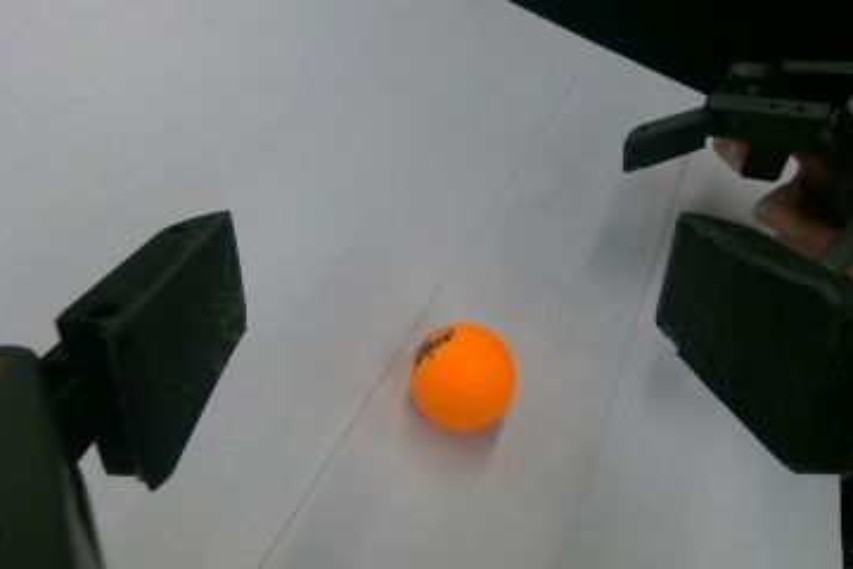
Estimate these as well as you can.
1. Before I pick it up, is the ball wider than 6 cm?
no
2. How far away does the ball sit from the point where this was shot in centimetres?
17.9 cm
